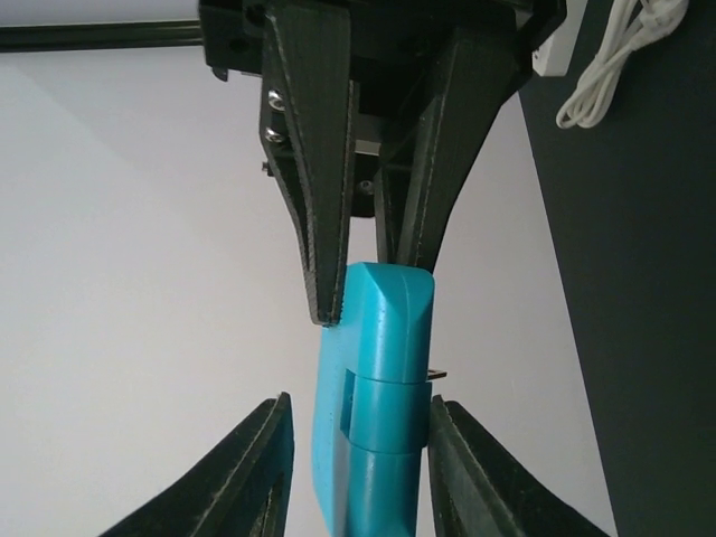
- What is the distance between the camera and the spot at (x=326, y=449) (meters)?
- The depth is 0.117m.
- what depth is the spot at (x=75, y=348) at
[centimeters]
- Roughly 62.8cm from the viewpoint.
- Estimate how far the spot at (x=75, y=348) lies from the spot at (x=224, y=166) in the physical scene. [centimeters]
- I get 35.3cm.
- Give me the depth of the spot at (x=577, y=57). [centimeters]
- It's roughly 54.1cm from the lens.
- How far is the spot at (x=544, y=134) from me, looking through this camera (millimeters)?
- Around 646mm.
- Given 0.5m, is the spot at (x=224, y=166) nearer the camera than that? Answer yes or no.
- No.
